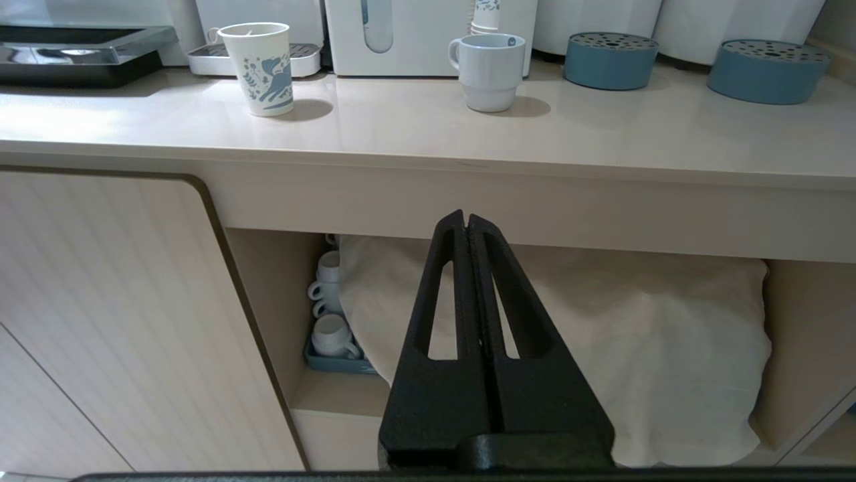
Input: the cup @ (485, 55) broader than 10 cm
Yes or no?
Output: No
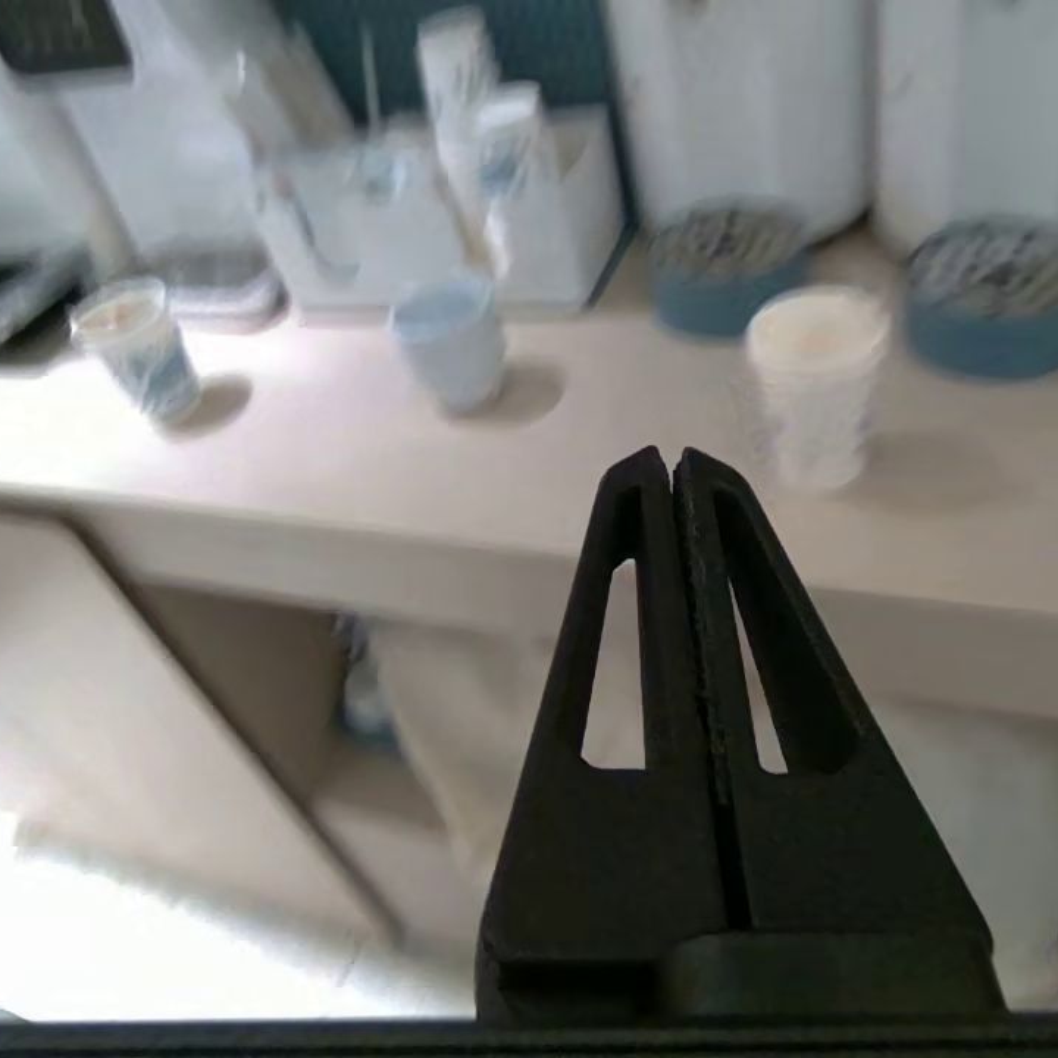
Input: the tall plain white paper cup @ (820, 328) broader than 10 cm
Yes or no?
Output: No
